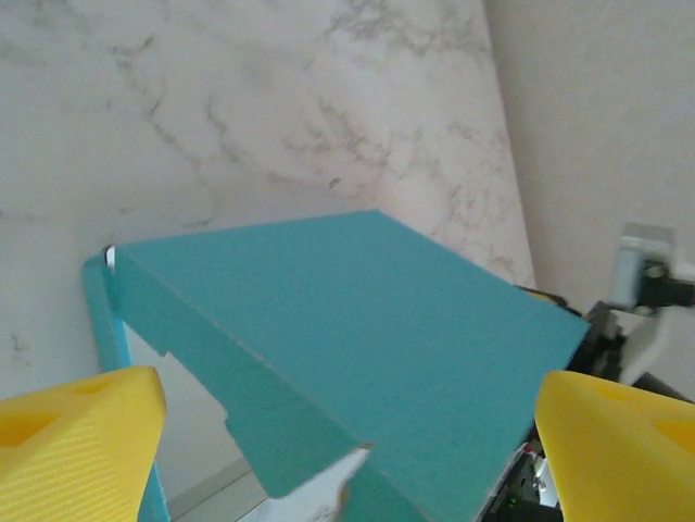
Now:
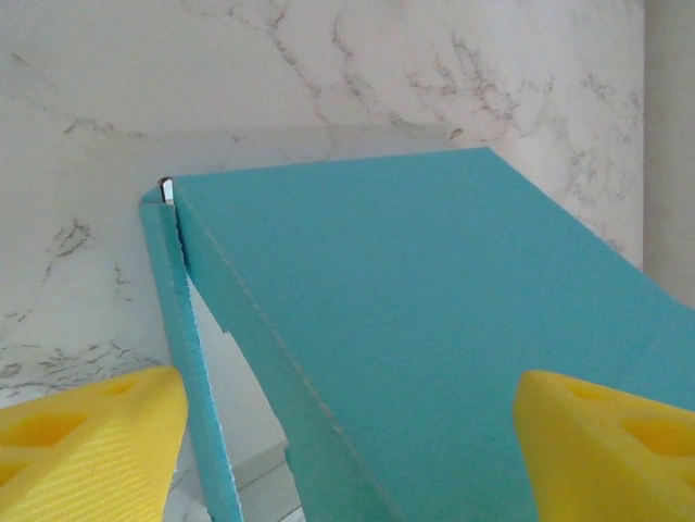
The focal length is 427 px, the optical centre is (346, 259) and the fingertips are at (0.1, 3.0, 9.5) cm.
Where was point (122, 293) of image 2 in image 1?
[21, 358]
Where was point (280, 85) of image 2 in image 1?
[162, 161]
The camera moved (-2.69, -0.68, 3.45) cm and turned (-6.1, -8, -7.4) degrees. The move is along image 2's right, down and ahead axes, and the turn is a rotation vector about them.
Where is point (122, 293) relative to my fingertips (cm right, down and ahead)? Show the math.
Match in image 1: (21, 358)
Lens distortion: small
Without the rotation = (21, 358) rotated by (6.1, 8, 7.4) degrees = (104, 270)
Parallax in y = 270 − 293 = -23 px
Pixels from centre = 270 − 259 = 11 px
Depth = (focal length × move down − pixels from centre × move ahead) / parallax = (427 × (-0.68) − 11 × 3.45) / (-23) = (-290.36 − 37.95) / (-23) = -328.31 / (-23) = 14.3 cm
Right of the camera = (x − centre x) × depth / focal length = (122 − 346) × 14.3 / 427 = -7.5 cm
Down from the camera = (y − centre y) × depth / focal length = (293 − 259) × 14.3 / 427 = 1.1 cm
From the fingertips = (right, down, depth) − fingertips = (-7.5, 1.1, 14.3) − (0.1, 3.0, 9.5) = (-7.6, -1.9, 4.8) cm
Between the fingers? no
